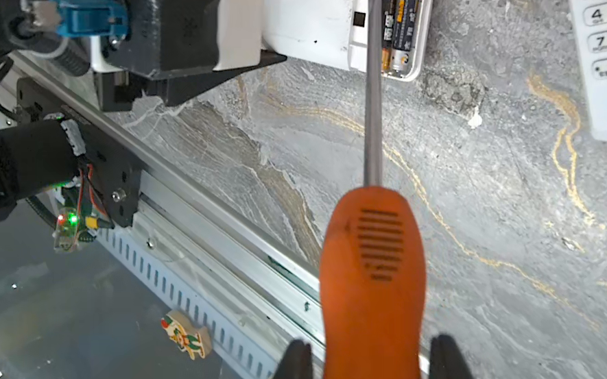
[request] Please compute the straight-line distance between the orange-handled screwdriver at pixel (x=371, y=268) and the spot at (x=211, y=174). Report lengths in cm.
[reply] 30.4cm
[request] depth of the orange-handled screwdriver at pixel (x=371, y=268)
Report lengths in cm.
[reply] 9.0cm
[request] Which of the batteries at pixel (x=398, y=26) and the spot at (x=70, y=197) is at the greater distance from the camera?
[reply] the spot at (x=70, y=197)
[request] Distance of the spot at (x=211, y=174) from the lens? Report lengths in cm.
[reply] 38.1cm
